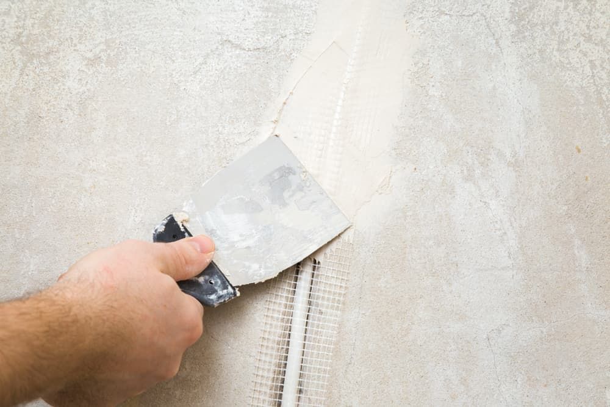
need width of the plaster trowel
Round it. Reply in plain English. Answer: The estimated width of the plaster trowel is 0.10 meters.
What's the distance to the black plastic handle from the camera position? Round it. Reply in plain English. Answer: Relative to the camera, the black plastic handle sits at a depth of 0.49 meters.
